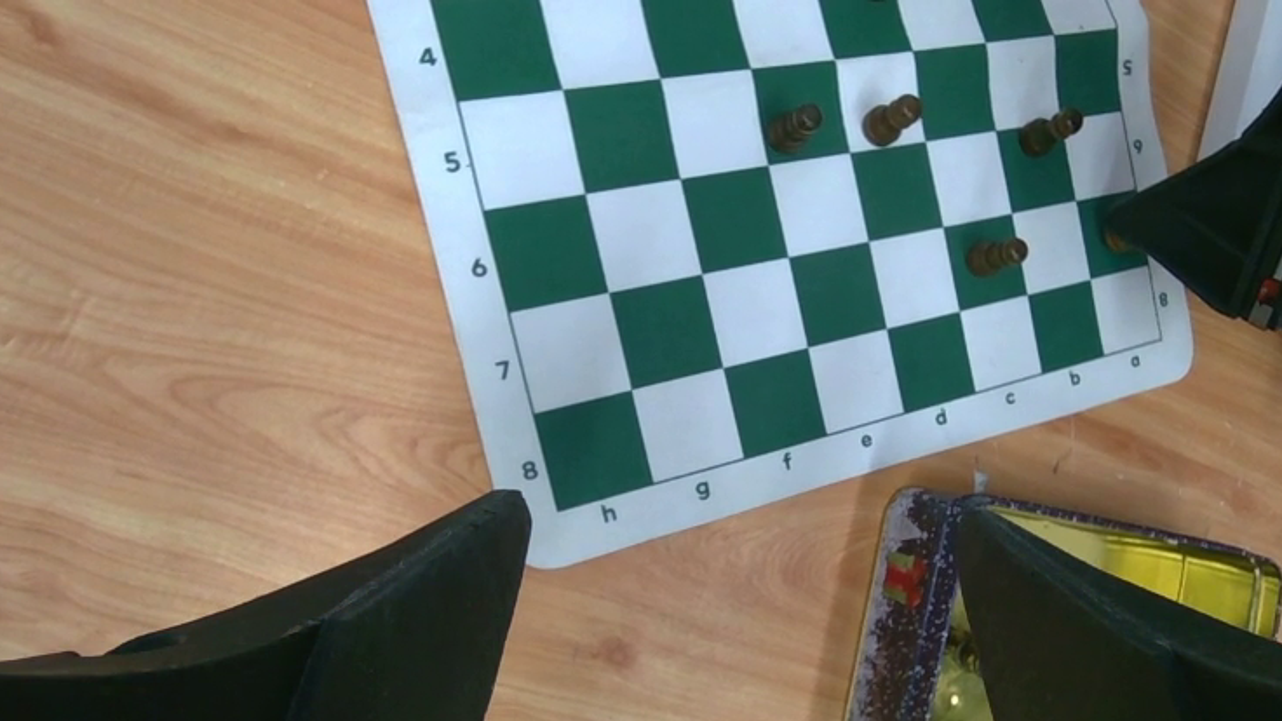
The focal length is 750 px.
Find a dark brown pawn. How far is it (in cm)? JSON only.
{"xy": [1049, 131], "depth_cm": 32.4}
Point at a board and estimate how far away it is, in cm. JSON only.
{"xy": [735, 335], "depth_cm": 29.6}
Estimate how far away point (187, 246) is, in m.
0.238
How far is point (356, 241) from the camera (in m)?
0.254
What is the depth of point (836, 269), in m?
0.309
